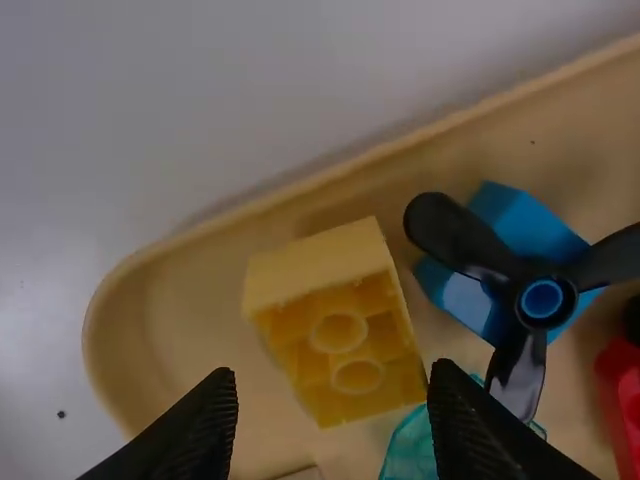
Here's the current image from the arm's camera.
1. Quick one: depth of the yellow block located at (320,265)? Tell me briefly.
0.086 m or so.
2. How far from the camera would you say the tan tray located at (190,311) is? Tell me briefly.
Roughly 0.115 m.
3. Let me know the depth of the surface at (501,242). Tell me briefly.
The depth is 0.085 m.
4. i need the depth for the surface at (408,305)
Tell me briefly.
The camera is 0.114 m from the surface at (408,305).
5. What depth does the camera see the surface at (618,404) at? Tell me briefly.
Around 0.100 m.
